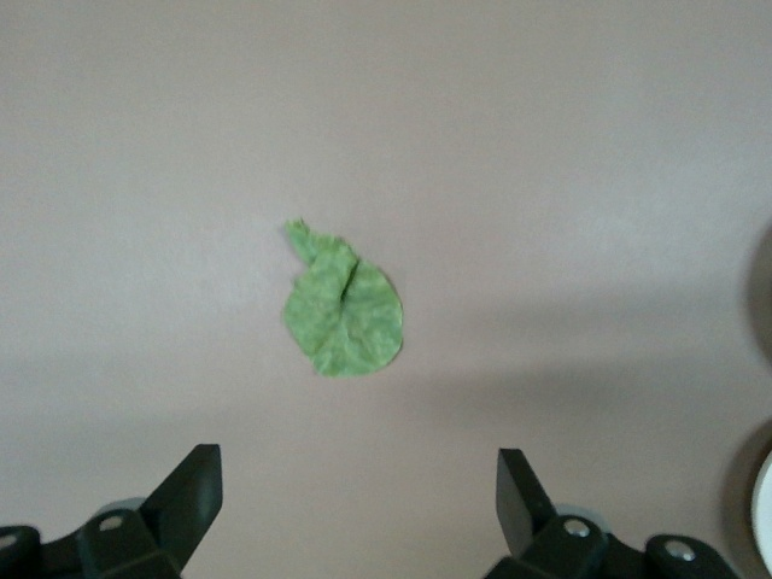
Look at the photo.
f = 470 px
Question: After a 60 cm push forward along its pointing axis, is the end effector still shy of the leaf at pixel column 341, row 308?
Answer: No

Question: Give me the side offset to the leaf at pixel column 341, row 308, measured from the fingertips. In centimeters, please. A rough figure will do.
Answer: Probably 3 cm to the left.

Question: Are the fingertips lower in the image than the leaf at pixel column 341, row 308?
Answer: Yes.

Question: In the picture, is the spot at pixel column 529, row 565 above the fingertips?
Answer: No.

